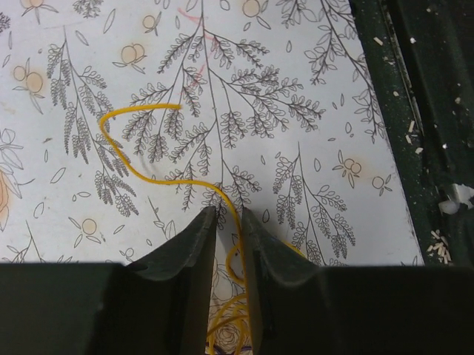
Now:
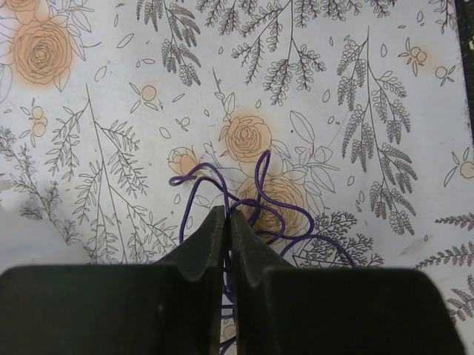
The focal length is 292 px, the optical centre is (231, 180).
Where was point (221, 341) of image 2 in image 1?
out of view
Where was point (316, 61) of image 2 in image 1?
[250, 181]
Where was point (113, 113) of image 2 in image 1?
[58, 249]
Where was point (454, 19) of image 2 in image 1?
[382, 128]
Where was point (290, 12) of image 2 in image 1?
[217, 134]
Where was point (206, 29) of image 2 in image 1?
[135, 158]
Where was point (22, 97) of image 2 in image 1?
out of view
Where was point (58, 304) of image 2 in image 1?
on the gripper
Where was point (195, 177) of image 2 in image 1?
hidden
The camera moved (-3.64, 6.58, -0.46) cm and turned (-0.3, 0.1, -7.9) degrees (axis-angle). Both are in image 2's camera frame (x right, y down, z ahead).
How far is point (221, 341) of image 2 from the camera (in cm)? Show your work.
Match in image 1: out of view, so can't triangulate
Depth ≈ 17.0 cm
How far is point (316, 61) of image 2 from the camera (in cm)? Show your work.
Match in image 1: (250, 181)
Lens distortion: small
Corrected for the turn = (250, 181) rotated by (0.3, -0.1, 7.9) degrees = (249, 182)
Shift in y = 182 - 61 = 121 px
Pixels from centre = 182 - 180 = 2 px
Depth = (focal length * move down - pixels from centre * move ahead) / shift = (292 * 6.58 - 2 * (-0.46)) / 121 = (1921.36 - (-0.92)) / 121 = 1922.28 / 121 = 15.9 cm
